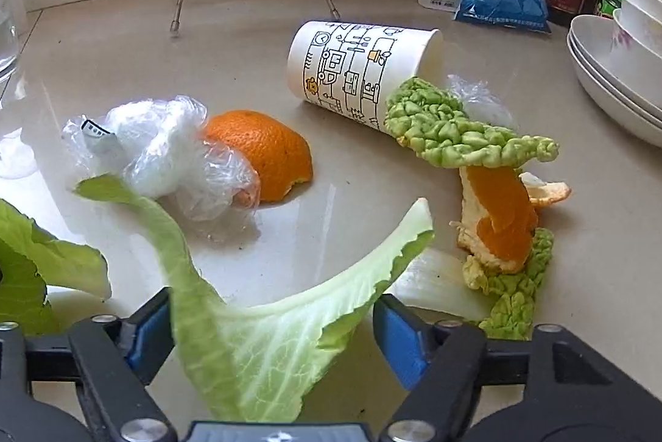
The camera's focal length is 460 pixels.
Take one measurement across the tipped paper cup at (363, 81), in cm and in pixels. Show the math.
Physical span ≈ 6.0 cm
Opposite edges: (361, 123), (368, 23)
Span in the image = sqrt((368 - 361)^2 + (123 - 23)^2) = 100 px
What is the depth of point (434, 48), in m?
0.239
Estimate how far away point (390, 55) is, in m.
0.233
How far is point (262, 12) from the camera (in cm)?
39.1
